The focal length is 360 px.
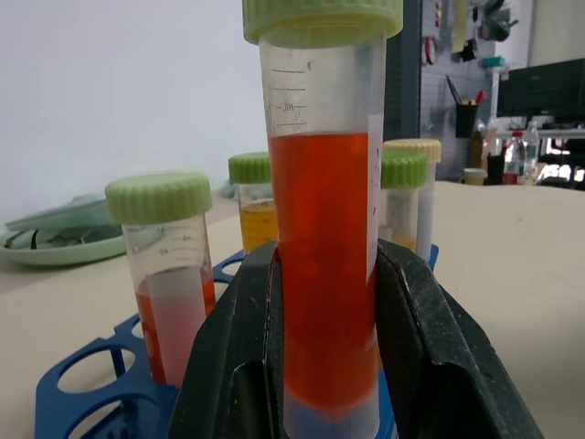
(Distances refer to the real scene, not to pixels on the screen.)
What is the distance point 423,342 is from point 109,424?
16.8 cm

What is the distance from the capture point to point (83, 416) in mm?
124

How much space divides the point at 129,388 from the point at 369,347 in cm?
9.6

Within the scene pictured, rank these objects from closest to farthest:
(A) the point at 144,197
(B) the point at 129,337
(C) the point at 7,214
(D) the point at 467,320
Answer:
1. (D) the point at 467,320
2. (A) the point at 144,197
3. (B) the point at 129,337
4. (C) the point at 7,214

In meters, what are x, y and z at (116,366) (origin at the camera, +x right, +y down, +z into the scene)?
(-0.083, 0.066, 0.167)

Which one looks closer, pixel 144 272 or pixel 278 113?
pixel 278 113

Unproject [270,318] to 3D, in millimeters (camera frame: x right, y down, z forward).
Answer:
(-5, 18, 68)

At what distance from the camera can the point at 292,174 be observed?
80mm

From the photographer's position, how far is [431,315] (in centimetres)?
6.5

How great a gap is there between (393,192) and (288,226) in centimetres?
7.9

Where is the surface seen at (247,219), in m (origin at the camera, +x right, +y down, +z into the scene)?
(-0.025, -0.003, 0.191)

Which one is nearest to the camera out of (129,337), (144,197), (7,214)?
(144,197)

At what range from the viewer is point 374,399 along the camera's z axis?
100 mm

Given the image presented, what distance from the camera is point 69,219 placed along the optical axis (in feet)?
1.330

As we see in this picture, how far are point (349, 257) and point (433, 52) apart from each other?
133.1cm

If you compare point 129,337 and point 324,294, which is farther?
point 129,337

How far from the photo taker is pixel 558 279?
290 millimetres

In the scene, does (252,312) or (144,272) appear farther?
(144,272)

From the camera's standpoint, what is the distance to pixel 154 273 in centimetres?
12.2

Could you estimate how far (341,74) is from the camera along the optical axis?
2.83 inches

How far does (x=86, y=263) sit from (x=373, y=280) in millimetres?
390

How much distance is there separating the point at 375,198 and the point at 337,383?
0.048 m

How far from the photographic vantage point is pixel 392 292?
0.076 m
